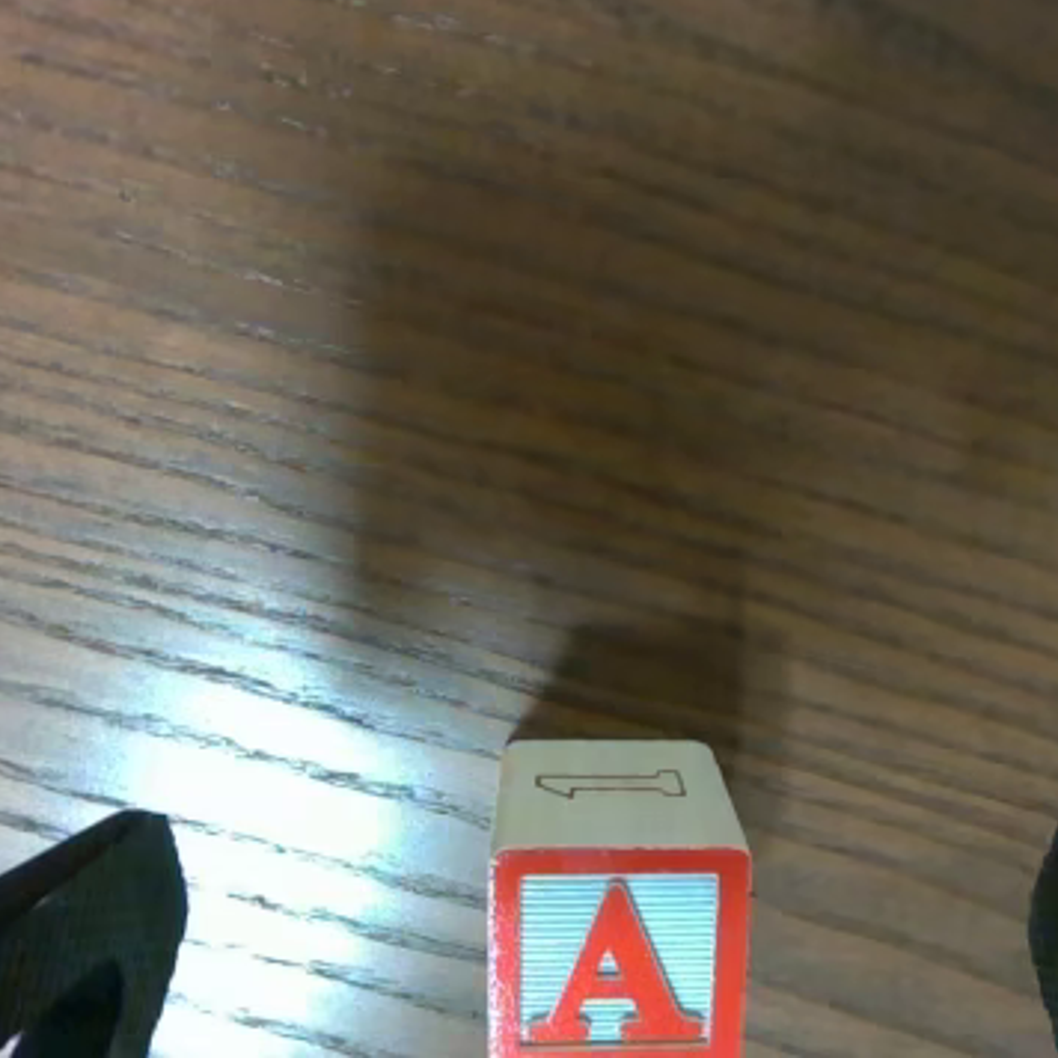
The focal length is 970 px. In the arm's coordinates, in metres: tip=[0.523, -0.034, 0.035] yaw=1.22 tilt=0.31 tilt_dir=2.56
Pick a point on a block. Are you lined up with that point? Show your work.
Block: pixel (622, 851)
Spot straight below the gripper: (575, 772)
Error right in the image ≈ 0.005 m
Error up in the image ≈ -0.005 m
Image right, in the arm's axes = (cos(yaw), sin(yaw)) = (cos(1.22), sin(1.22)) = (0.344, 0.939)
Image up, in the arm's axes = (-sin(yaw), cos(yaw)) = (-0.939, 0.344)
Move = error right · image right + error up · image up = 0.005 · (0.344, 0.939) + (-0.005) · (-0.939, 0.344) = (0.006, 0.003) m
New position = tip + move = (0.523, -0.034) + (0.006, 0.003) = (0.529, -0.031) m
Distance to move = √(0.006² + 0.003²) = 0.007 m
Lined up (within 0.02 m)? 0.007 < 0.02, so yes
